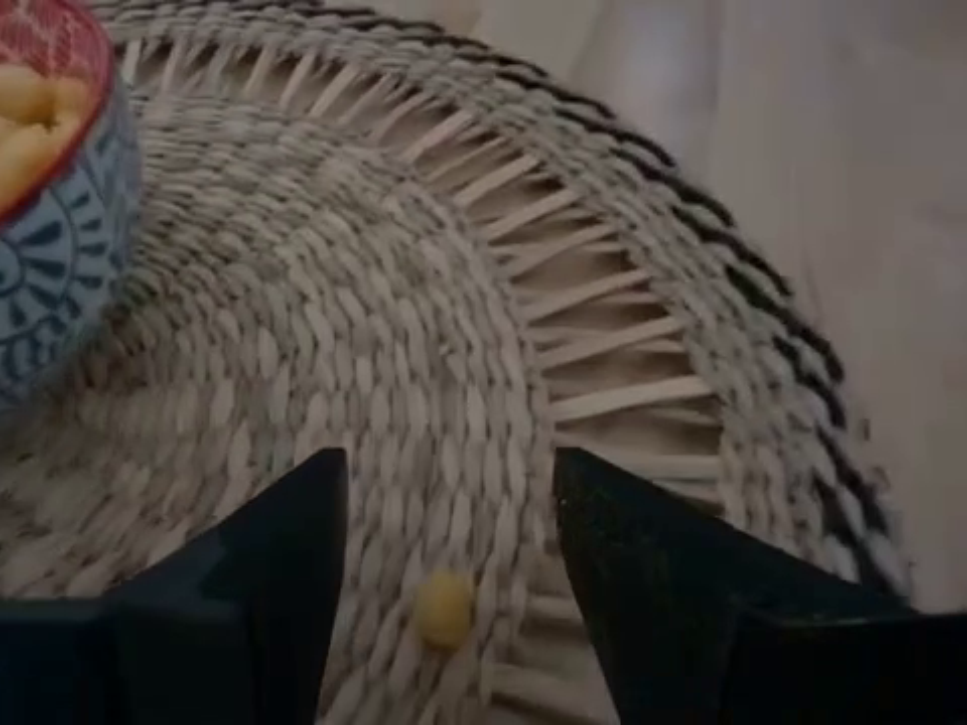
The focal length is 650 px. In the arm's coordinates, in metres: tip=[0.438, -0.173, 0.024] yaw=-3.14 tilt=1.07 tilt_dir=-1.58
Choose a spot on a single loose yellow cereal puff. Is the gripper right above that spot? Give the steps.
Single loose yellow cereal puff: at (446, 607)
Spot straight below the gripper: (446, 550)
Offset right in the image ≈ -0.001 m
Offset up in the image ≈ -0.012 m
Image right, in the arm's axes = (cos(yaw), sin(yaw)) = (cos(-3.14), sin(-3.14)) = (-1.000, -0.002)
Image up, in the arm's axes = (-sin(yaw), cos(yaw)) = (0.002, -1.000)
Move = offset right × image right + offset up × image up = -0.001 × (-1.000, -0.002) + (-0.012) × (0.002, -1.000) = (0.001, 0.012) m
Target = tip + move = (0.438, -0.173) + (0.001, 0.012) = (0.439, -0.161) m
Distance to move = √(0.001² + 0.012²) = 0.012 m
Lined up (within 0.02 m)? 0.012 < 0.02, so yes
